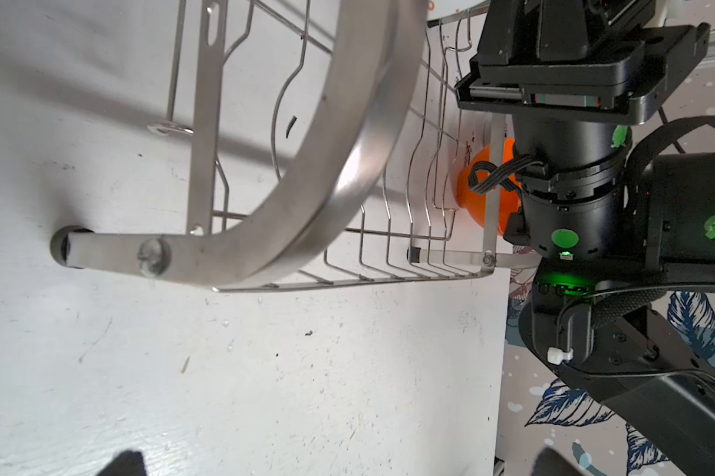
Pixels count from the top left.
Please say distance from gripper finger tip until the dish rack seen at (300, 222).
2.3 inches in a straight line.
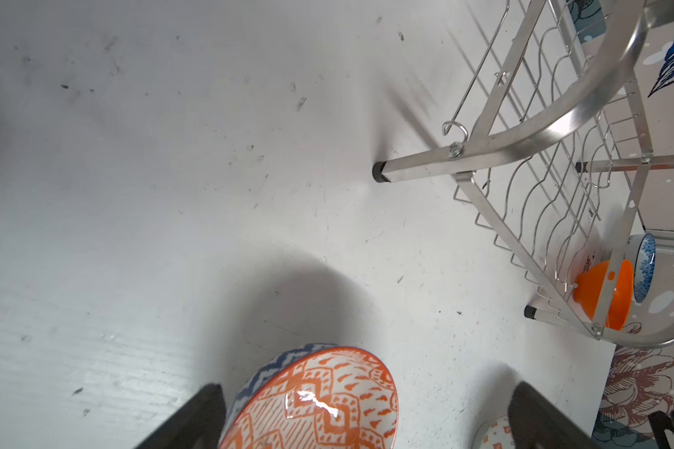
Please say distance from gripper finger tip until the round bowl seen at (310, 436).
5.6 inches in a straight line.
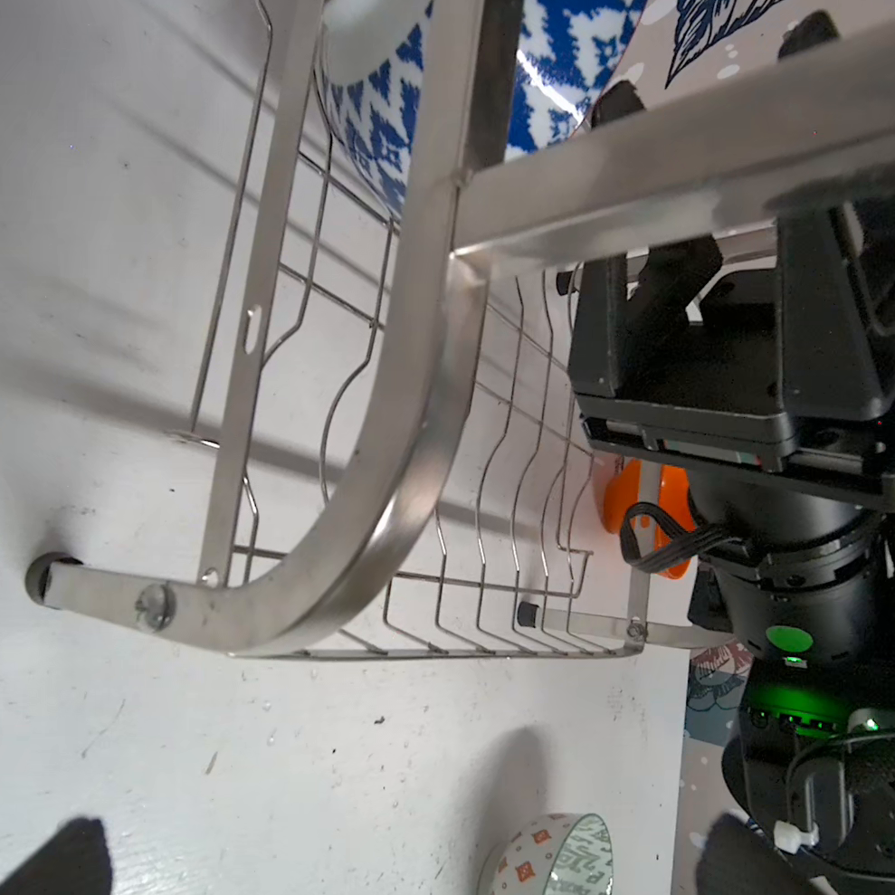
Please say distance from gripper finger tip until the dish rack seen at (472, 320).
3.1 inches in a straight line.
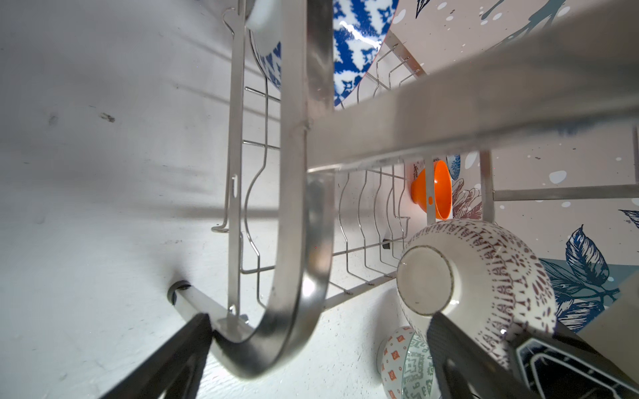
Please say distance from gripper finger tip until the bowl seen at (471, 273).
4.7 inches in a straight line.
